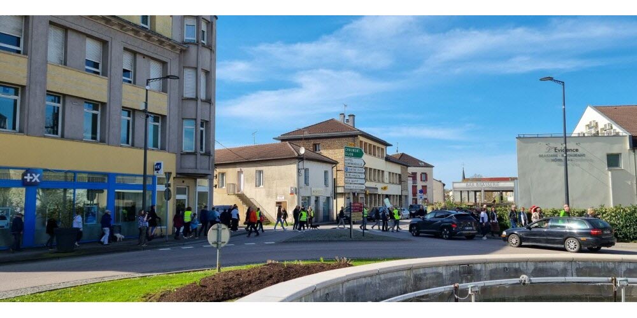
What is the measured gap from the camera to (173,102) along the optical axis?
2822 cm

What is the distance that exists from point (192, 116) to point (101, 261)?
14.3m

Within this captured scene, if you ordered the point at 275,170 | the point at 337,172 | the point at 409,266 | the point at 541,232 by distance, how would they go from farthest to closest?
the point at 337,172, the point at 275,170, the point at 541,232, the point at 409,266

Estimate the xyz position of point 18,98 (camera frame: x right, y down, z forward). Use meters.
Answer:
(-12.13, -2.46, 20.28)

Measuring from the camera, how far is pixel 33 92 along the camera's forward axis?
67.1ft

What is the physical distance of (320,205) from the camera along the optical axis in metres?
48.6

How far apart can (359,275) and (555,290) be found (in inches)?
218

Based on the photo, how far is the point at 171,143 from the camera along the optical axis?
1101 inches

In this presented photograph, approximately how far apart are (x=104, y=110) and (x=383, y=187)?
45085 millimetres

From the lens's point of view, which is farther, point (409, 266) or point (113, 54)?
point (113, 54)

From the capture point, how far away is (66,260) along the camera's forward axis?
16469 millimetres

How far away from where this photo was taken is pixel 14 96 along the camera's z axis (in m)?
20.2

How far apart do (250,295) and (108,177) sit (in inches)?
781

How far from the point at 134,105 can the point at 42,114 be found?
5.22 m

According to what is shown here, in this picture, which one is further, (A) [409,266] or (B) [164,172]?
(B) [164,172]

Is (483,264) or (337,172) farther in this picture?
(337,172)

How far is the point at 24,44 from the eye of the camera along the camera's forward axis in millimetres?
20375

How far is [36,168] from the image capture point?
20312 millimetres

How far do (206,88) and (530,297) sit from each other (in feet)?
77.2

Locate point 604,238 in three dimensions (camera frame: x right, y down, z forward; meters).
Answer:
(10.16, 2.84, 17.83)

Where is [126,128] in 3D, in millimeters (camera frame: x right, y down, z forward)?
(-9820, -1547, 25625)

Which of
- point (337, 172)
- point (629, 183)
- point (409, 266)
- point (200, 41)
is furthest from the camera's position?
point (337, 172)

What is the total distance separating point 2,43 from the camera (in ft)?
65.2
